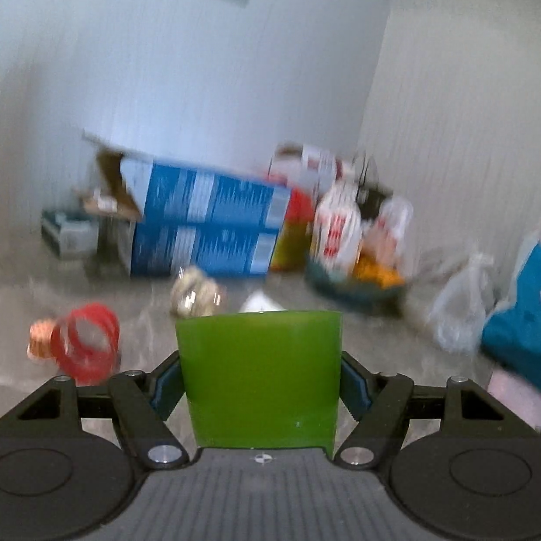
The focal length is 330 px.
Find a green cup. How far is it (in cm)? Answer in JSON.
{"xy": [261, 376], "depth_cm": 10.9}
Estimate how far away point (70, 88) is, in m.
0.51
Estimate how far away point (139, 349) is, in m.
0.36
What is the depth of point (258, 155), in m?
0.88
